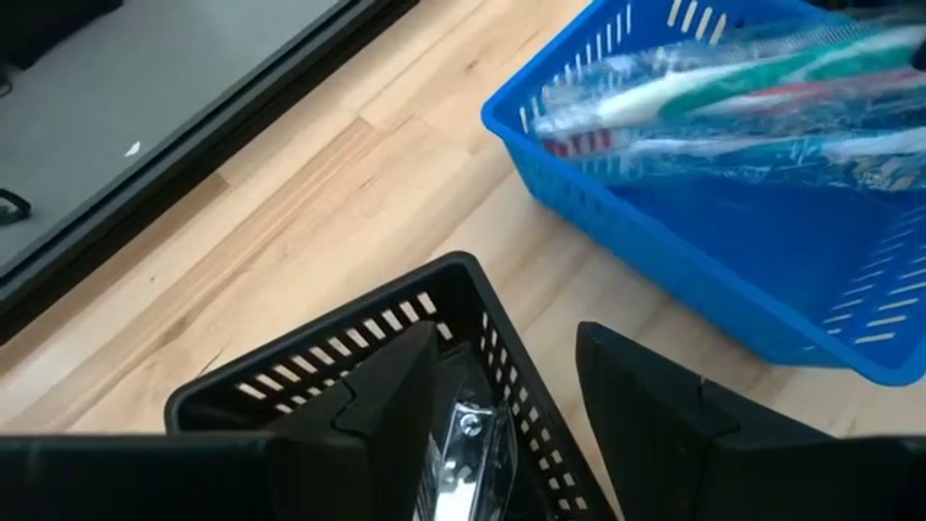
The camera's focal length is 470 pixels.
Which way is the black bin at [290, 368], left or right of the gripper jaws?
Should be left.
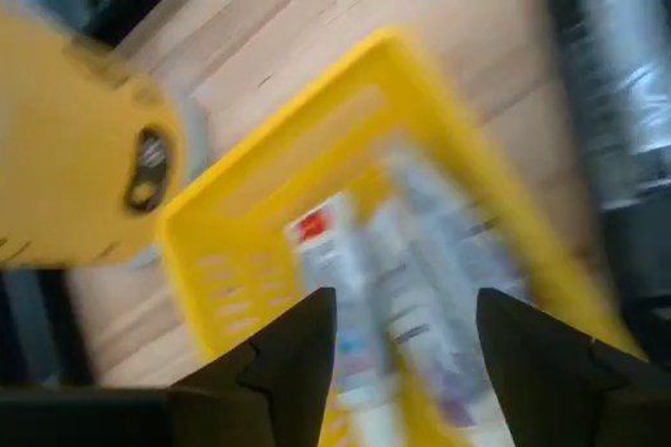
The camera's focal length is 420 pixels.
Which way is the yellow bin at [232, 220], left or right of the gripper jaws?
Should be left.
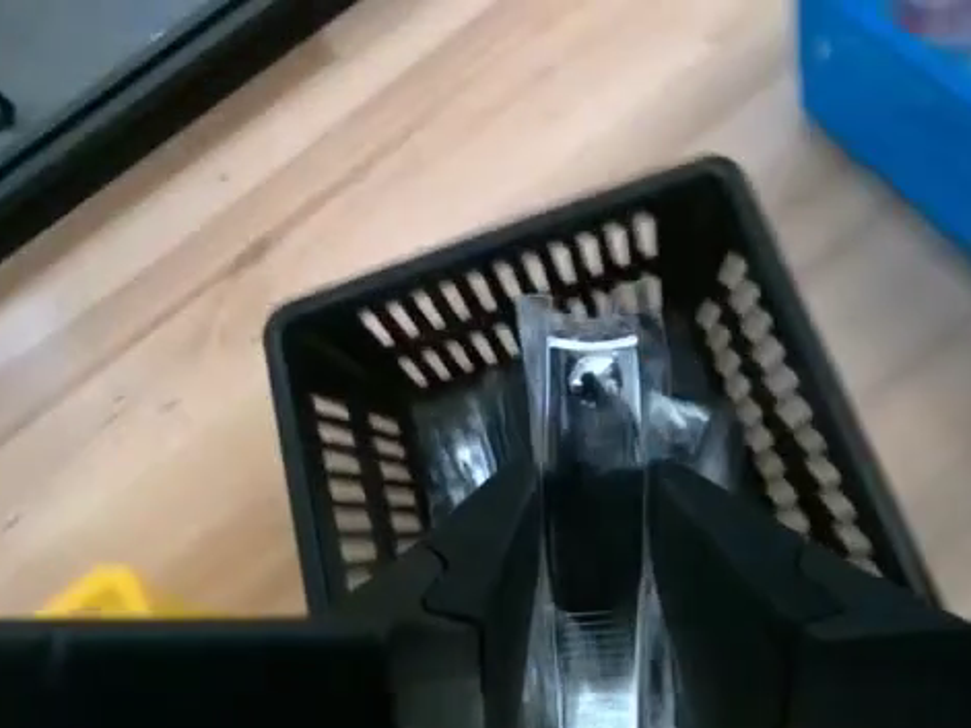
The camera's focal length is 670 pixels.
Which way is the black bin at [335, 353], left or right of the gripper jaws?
Should be left.
